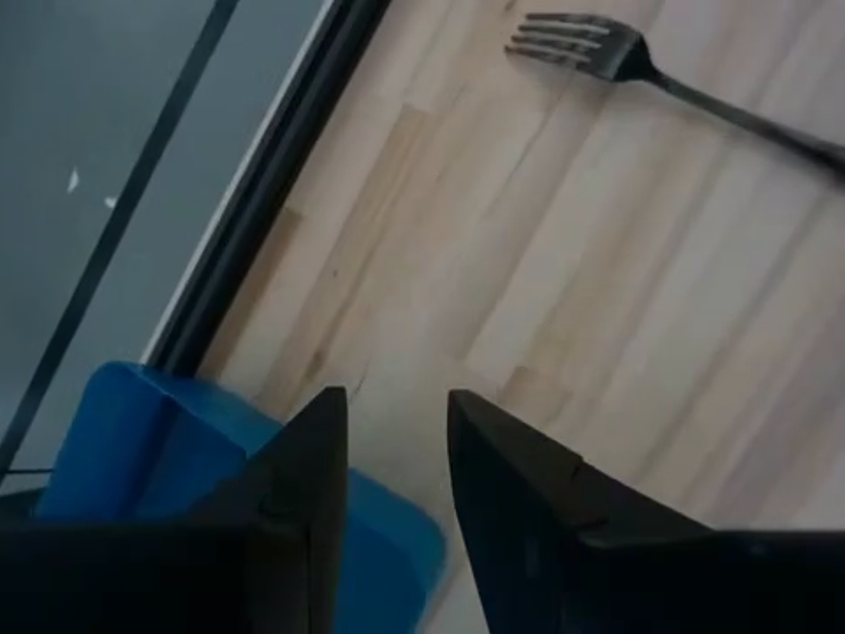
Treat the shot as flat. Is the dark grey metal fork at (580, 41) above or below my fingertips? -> above
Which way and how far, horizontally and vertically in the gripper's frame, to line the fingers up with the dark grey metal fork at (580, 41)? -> 0.088 m to the right, then 0.087 m up
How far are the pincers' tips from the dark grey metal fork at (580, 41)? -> about 0.222 m
